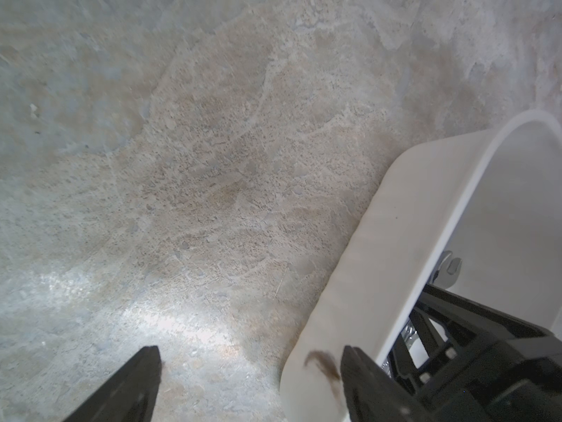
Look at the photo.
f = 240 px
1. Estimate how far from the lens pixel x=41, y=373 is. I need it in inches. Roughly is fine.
4 inches, roughly.
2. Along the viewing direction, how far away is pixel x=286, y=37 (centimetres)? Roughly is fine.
I'd say 14 centimetres.
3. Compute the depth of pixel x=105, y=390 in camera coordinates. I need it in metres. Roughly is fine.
0.06 metres from the camera.
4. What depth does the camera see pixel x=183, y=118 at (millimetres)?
Around 121 millimetres.
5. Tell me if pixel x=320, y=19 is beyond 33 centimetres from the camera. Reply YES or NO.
NO
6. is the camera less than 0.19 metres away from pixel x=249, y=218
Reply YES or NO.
YES
